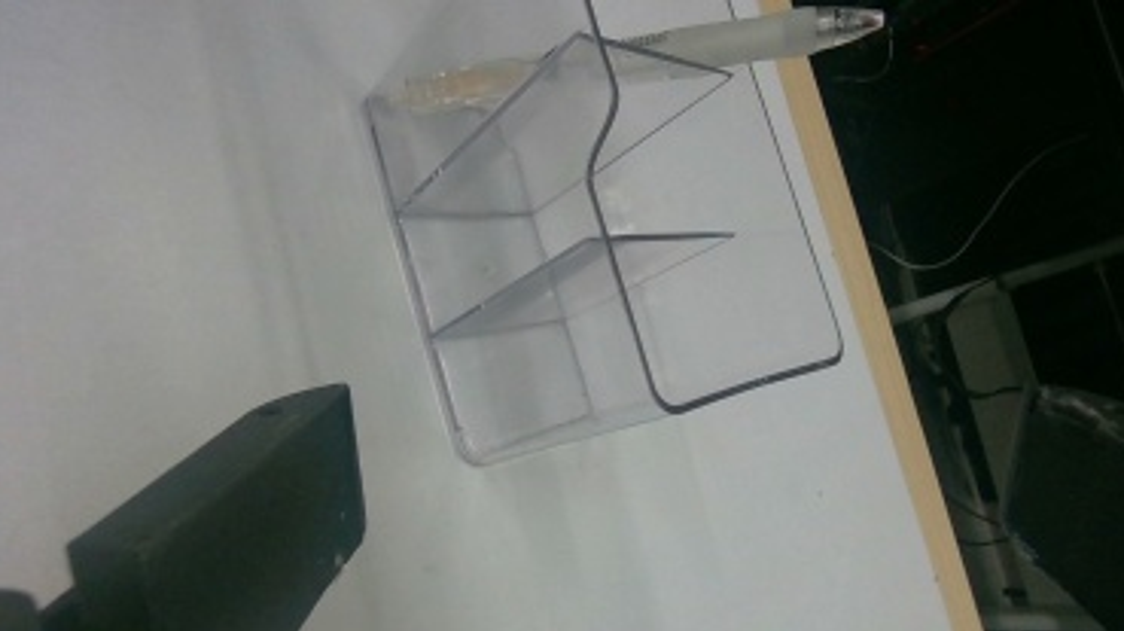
Looking at this photo, what's the depth of the organizer?
[a] 144 mm
[b] 244 mm
Answer: [a] 144 mm
Looking at this photo, what's the depth of the pen?
[a] 287 mm
[b] 492 mm
[c] 168 mm
Answer: [c] 168 mm
is the organizer over 61 mm wide
[a] No
[b] Yes
Answer: [b] Yes
Distance, the pen at pixel [799, 32] to the organizer at pixel [619, 297]?
[a] 25 mm
[b] 87 mm
[c] 57 mm
[d] 37 mm
Answer: [b] 87 mm
